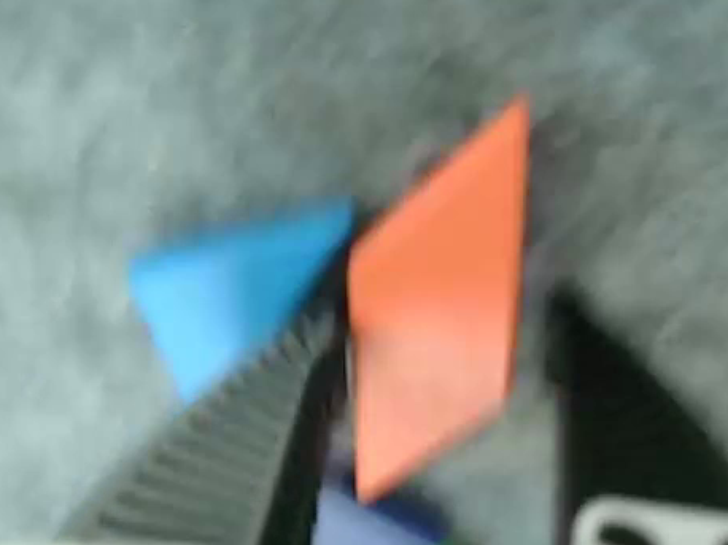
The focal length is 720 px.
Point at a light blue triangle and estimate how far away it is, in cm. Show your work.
Location: (229, 293)
Edge pixels: (151, 335), (352, 232)
Size in the image = √((352 - 151)² + (335 - 232)²) = 226 px
Real size ≈ 3.3 cm
Distance from the camera = focal length · real size / size in the image = 720 · 3.3 / 226 = 10.5 cm
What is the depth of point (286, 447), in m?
0.087
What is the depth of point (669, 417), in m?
0.092
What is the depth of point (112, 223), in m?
0.109
